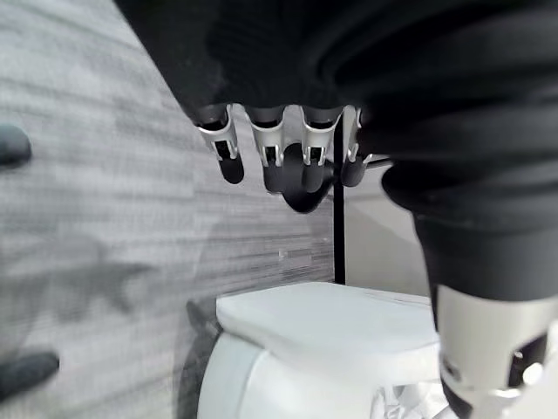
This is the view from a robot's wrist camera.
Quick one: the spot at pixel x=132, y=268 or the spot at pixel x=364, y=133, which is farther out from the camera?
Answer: The spot at pixel x=132, y=268.
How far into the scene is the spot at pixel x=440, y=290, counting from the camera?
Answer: 8.0cm.
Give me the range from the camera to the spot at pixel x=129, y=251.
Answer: 58.7cm.
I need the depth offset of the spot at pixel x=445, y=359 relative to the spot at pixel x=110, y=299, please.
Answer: -47.5cm.
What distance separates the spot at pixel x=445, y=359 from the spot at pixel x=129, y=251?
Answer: 63.0cm.
